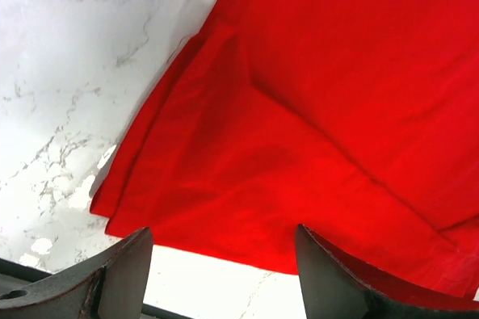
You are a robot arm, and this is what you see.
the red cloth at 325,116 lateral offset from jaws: right: 2.9 in
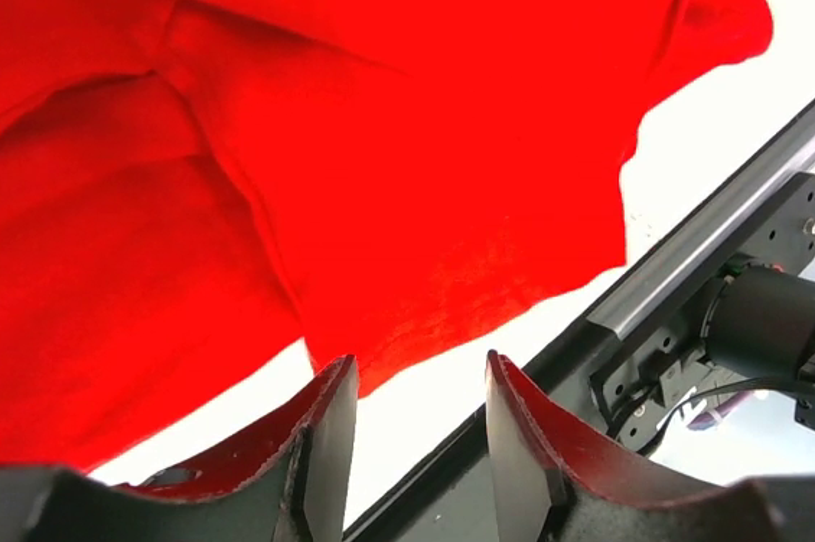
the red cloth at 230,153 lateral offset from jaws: left: 2.0 in
